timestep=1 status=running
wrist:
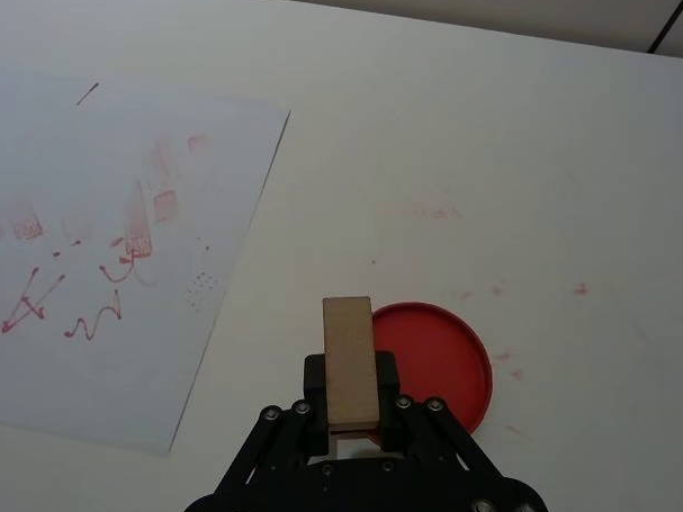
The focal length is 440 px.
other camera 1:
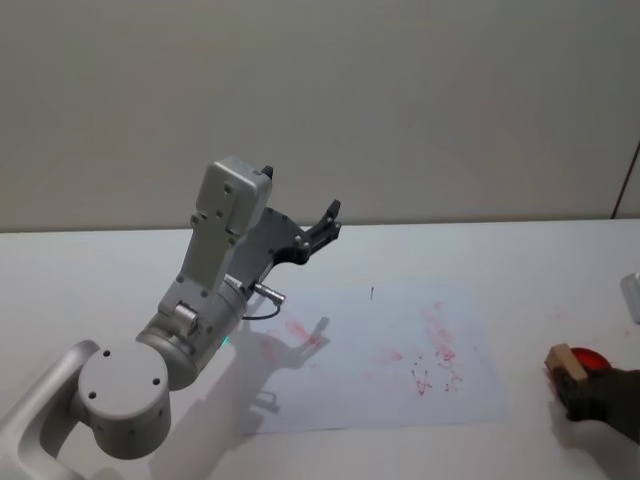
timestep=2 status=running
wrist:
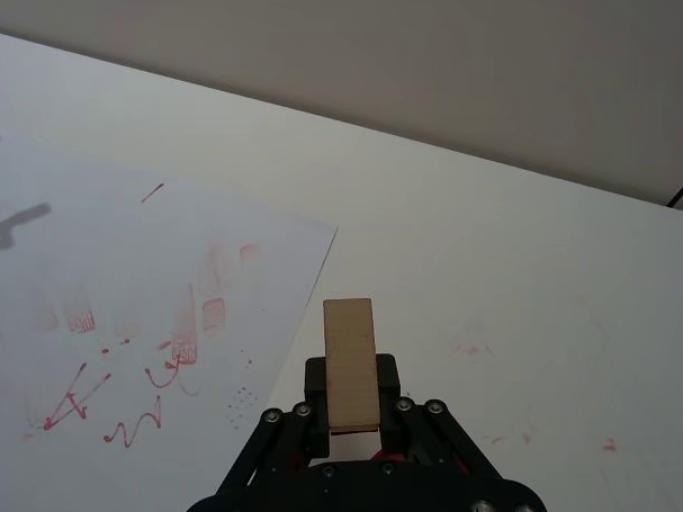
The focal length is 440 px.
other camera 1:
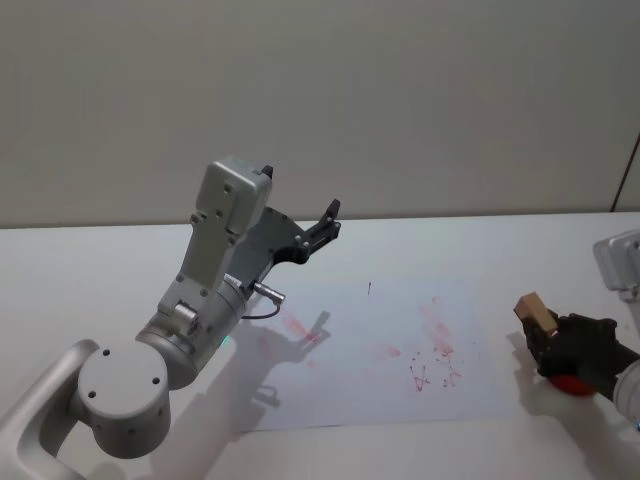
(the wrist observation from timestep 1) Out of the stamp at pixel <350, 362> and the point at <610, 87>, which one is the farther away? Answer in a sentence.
The point at <610, 87> lies farther out.
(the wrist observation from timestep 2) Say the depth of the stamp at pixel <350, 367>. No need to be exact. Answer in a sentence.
The stamp at pixel <350, 367> sits about 6 inches away.
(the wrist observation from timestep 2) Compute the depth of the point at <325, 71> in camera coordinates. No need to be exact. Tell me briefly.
14 inches or so.
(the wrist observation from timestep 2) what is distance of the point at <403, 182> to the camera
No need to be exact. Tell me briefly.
Roughly 13 inches.
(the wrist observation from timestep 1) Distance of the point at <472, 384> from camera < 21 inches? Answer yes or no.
Yes.
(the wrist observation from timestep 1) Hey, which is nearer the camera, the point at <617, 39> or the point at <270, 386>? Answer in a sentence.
Pretty sure it's the point at <270, 386>.
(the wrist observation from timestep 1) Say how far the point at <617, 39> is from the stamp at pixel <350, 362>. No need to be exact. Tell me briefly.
Straight line: 15 inches.
